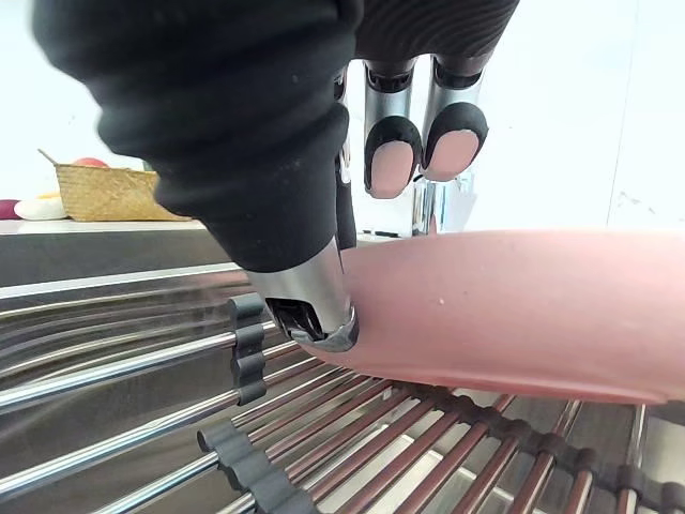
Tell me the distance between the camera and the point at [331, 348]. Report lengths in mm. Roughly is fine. 95 mm
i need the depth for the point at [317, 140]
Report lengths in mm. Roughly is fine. 53 mm
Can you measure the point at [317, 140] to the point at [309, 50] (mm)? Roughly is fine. 13 mm
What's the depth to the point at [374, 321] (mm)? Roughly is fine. 99 mm
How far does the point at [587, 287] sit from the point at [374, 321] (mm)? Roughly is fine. 53 mm
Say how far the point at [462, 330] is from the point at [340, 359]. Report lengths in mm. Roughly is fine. 43 mm
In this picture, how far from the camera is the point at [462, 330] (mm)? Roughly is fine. 89 mm
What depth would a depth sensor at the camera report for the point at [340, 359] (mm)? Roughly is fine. 112 mm
